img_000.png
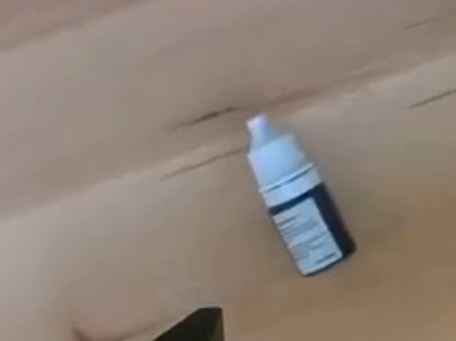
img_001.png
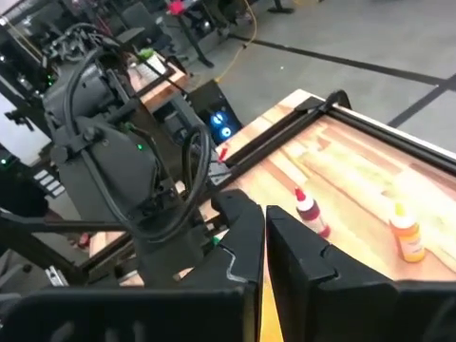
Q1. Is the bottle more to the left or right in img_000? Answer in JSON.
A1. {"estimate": "right"}

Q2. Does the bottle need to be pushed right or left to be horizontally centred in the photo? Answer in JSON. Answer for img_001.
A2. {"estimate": "left"}

